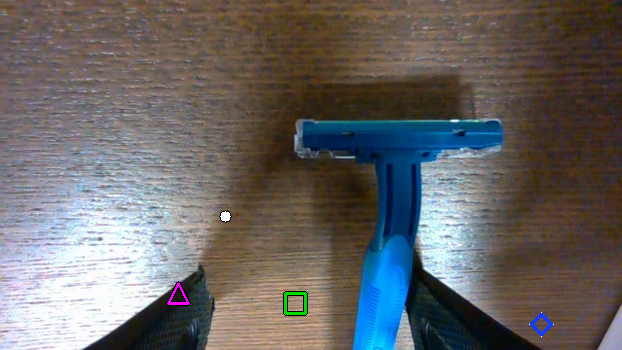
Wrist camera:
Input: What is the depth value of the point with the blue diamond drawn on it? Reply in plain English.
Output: The depth of the point with the blue diamond drawn on it is 10.5 cm.
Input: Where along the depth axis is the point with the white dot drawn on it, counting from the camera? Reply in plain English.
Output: Seen from the camera, the point with the white dot drawn on it lies at a depth of 8.7 cm.
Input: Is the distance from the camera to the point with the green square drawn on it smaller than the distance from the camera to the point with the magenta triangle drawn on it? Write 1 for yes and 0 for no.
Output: 0
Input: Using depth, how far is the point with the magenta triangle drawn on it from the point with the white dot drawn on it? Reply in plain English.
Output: The vector from the point with the magenta triangle drawn on it to the point with the white dot drawn on it has a length of 2.2 cm.
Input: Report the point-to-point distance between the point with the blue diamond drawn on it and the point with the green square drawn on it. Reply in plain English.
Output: Straight-line distance, the point with the blue diamond drawn on it to the point with the green square drawn on it: 8.3 cm.
